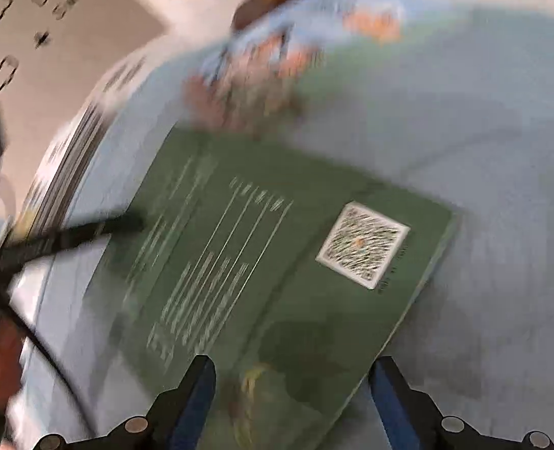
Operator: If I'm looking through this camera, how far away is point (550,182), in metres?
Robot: about 0.094 m
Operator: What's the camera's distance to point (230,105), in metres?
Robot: about 0.221 m
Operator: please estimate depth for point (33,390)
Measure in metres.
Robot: about 0.245 m
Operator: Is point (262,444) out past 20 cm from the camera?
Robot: nope
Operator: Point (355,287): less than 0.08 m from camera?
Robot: nope
